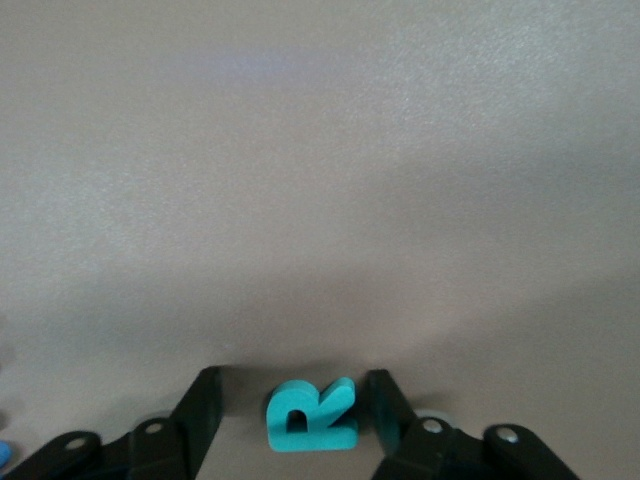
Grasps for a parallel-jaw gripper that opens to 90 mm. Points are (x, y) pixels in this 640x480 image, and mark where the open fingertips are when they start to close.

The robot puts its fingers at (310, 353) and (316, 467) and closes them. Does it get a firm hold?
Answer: Yes

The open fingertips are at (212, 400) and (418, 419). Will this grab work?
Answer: Yes

